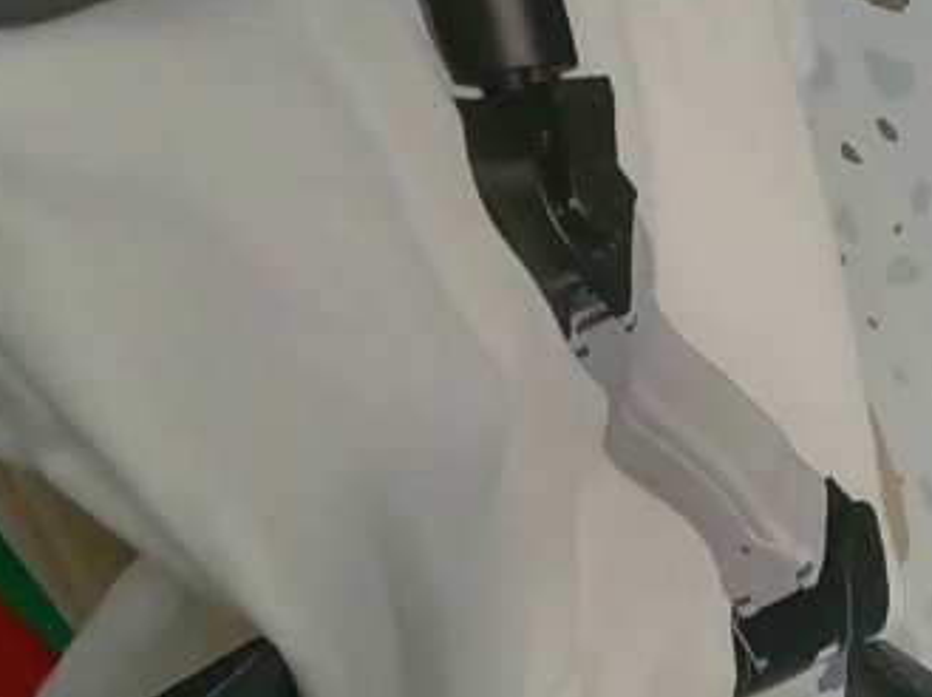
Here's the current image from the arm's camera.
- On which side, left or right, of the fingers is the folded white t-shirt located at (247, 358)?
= left
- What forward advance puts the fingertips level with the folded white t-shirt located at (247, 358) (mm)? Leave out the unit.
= 27
